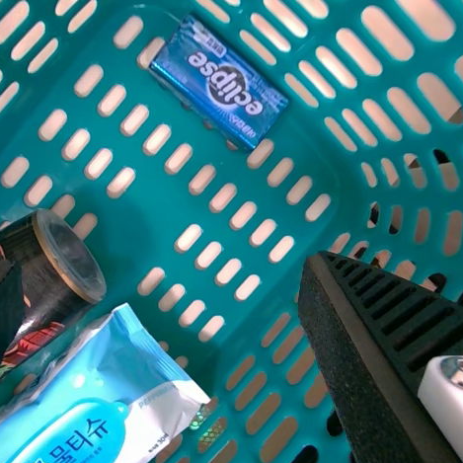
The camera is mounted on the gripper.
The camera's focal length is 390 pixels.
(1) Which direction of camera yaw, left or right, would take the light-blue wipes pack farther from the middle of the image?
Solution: Right.
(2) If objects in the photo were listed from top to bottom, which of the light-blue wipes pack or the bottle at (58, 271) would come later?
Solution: The light-blue wipes pack.
